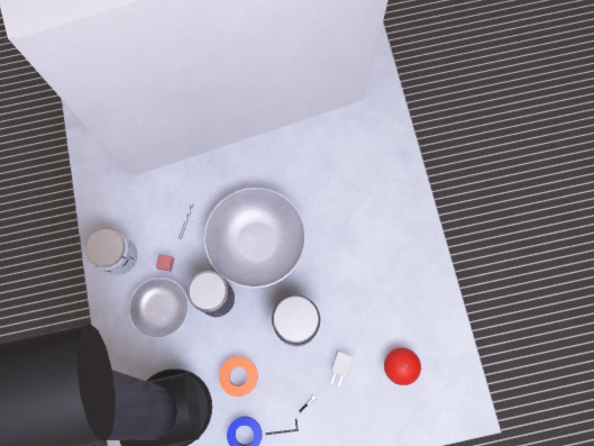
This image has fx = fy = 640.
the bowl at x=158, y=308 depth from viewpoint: 114.4 cm
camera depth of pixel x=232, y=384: 110.1 cm
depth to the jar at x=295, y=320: 102.2 cm
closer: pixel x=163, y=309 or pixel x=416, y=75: pixel x=163, y=309
